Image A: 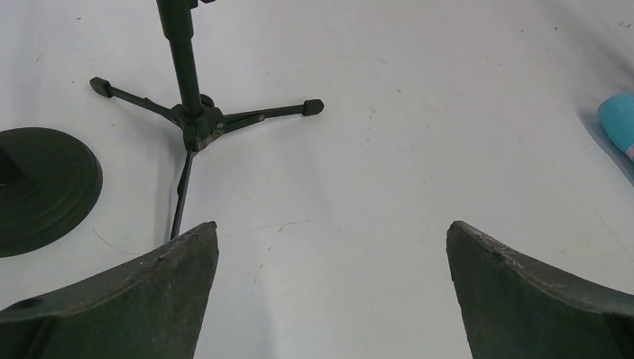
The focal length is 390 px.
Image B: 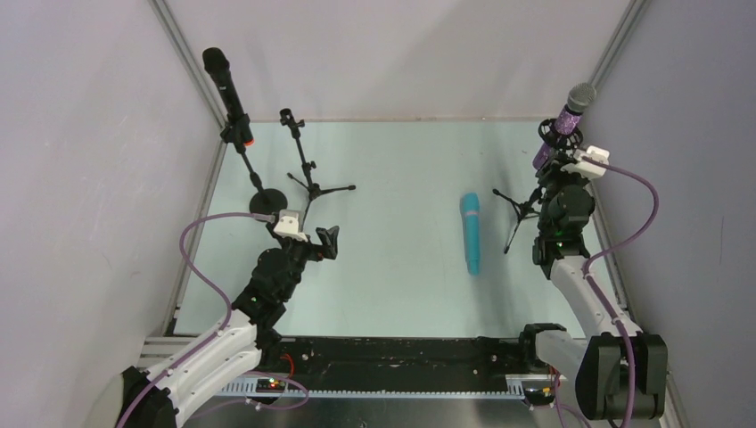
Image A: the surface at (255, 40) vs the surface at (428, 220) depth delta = 0.117 meters.
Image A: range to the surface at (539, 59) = 0.500 meters.
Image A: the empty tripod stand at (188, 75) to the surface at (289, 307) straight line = 0.179 meters.
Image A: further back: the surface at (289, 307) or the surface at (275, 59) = The surface at (275, 59).
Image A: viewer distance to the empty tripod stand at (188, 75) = 0.280 meters.
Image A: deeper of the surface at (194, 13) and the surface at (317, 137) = The surface at (194, 13).
